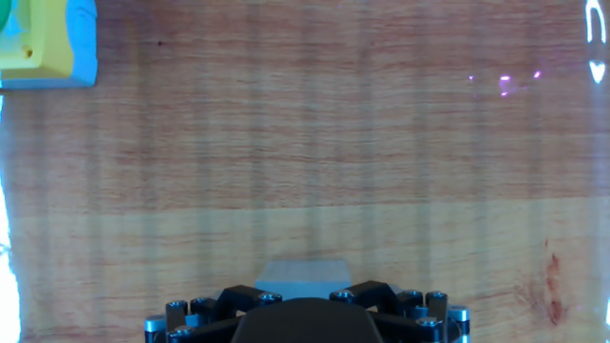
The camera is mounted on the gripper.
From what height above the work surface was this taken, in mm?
316
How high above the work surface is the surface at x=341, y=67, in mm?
0
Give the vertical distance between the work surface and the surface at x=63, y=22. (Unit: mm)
52
